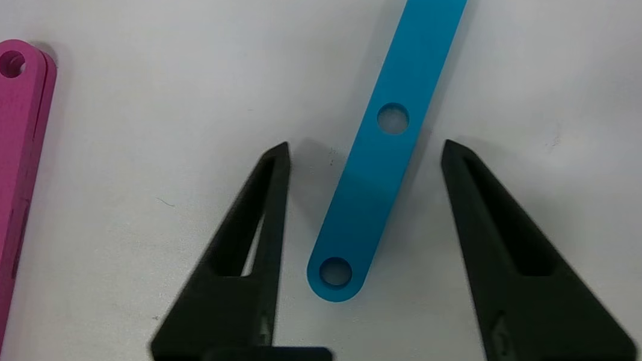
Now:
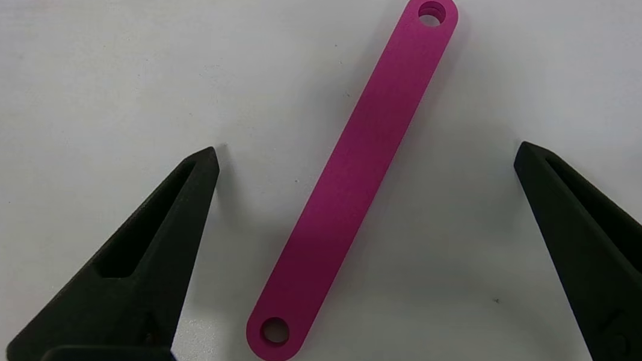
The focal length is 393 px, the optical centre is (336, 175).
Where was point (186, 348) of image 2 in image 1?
out of view
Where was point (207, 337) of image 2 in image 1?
out of view
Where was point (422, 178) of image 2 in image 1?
[62, 225]
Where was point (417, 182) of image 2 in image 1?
[58, 230]
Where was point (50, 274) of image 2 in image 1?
out of view
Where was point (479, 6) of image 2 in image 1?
[77, 35]
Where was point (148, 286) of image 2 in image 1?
on the gripper
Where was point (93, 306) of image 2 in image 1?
on the gripper
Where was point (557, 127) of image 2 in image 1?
[177, 133]
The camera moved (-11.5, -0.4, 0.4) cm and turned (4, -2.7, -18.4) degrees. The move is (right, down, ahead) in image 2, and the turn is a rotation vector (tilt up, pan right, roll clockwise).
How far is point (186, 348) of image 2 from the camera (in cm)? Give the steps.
In image 1: out of view, so can't triangulate
Depth by eye ~ 12.3 cm
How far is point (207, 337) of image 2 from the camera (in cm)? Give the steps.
In image 1: out of view, so can't triangulate
Depth by eye ~ 12.3 cm
